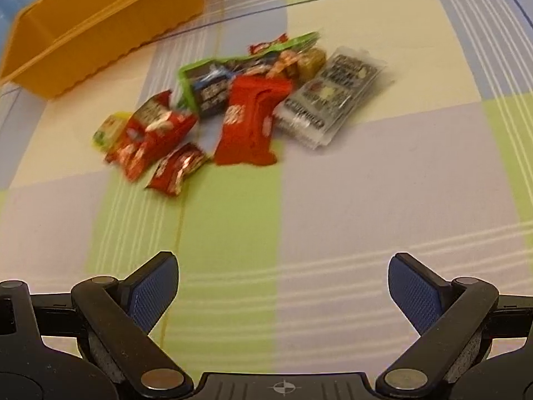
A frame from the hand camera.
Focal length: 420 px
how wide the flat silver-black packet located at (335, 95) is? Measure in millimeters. about 39 millimeters
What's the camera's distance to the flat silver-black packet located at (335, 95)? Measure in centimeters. about 29.0 centimeters
